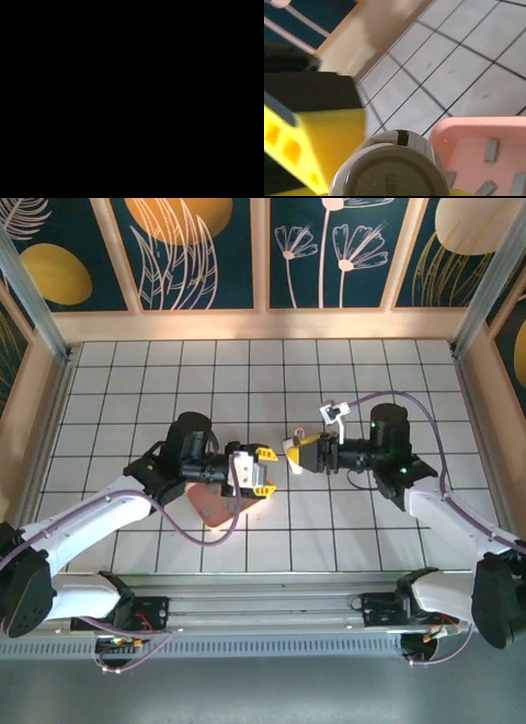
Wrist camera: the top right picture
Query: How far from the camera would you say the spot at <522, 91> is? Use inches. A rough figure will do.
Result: 15
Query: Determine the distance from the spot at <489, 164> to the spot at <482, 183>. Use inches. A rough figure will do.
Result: 1
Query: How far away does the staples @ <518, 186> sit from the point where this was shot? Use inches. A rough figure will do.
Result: 12
